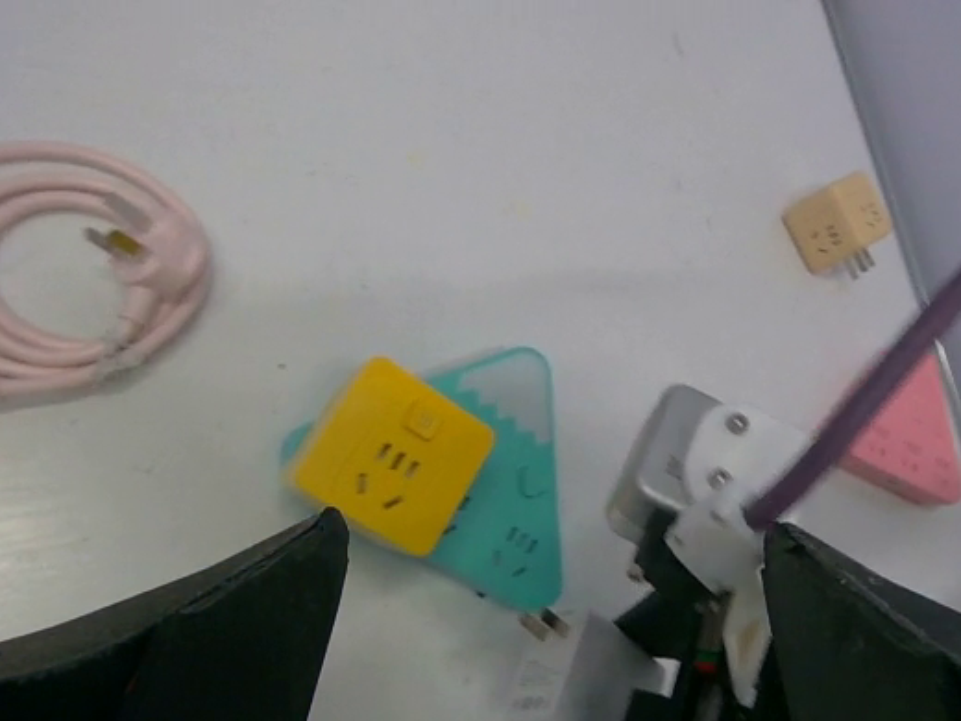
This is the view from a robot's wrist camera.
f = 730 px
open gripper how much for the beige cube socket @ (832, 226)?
0.08 meters
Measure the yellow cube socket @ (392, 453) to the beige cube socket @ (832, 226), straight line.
0.44 meters
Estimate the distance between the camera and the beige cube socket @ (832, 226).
0.58 meters
